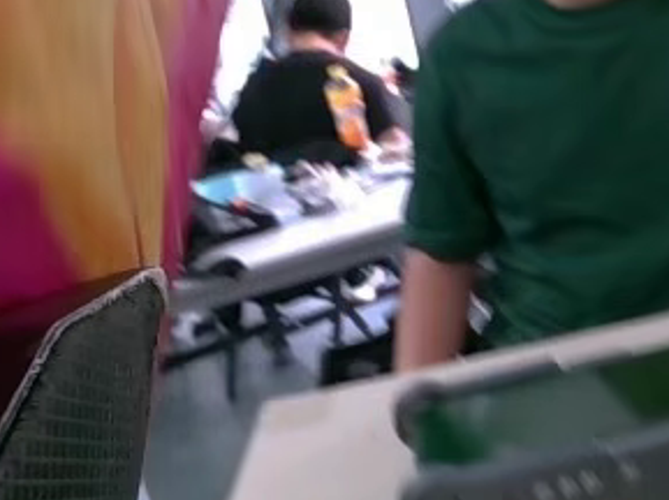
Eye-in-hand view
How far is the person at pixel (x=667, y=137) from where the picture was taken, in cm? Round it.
83 cm, roughly.

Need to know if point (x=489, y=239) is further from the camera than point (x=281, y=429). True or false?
True

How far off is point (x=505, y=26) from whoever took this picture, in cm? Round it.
Depth: 87 cm.

